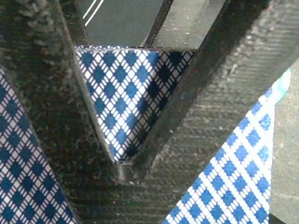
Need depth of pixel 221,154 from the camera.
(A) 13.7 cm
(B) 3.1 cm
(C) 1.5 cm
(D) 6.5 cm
(D) 6.5 cm
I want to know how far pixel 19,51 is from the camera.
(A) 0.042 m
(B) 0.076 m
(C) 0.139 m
(A) 0.042 m
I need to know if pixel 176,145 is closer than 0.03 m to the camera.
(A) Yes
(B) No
(B) No
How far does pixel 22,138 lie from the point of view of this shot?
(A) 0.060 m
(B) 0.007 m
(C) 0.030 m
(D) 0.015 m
(A) 0.060 m
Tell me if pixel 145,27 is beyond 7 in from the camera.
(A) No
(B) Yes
(B) Yes
